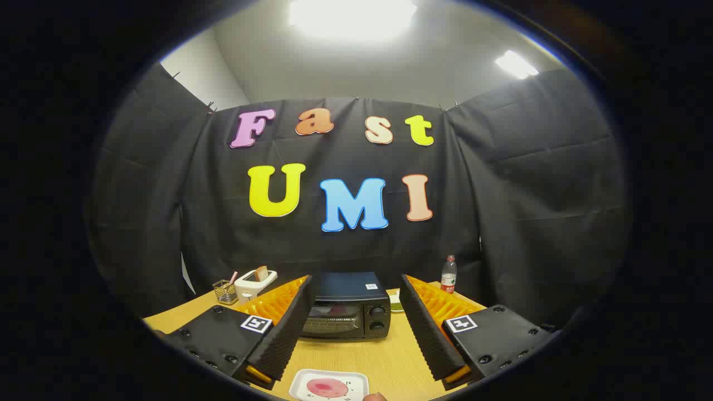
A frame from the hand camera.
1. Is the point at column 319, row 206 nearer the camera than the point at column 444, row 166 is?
Yes
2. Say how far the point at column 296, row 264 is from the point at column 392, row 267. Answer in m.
0.468 m
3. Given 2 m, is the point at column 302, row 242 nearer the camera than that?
Yes
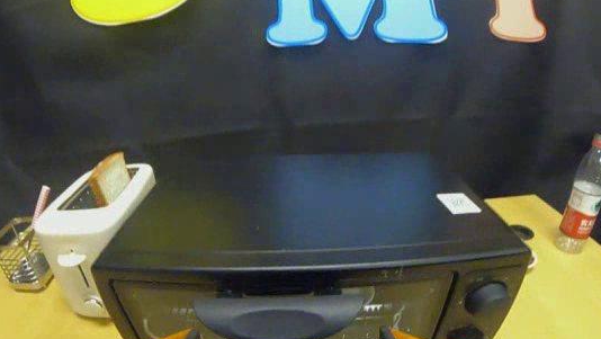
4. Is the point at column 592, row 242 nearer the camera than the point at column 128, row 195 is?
No
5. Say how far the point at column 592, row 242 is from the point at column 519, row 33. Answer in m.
0.523 m
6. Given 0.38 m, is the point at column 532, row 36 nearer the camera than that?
No
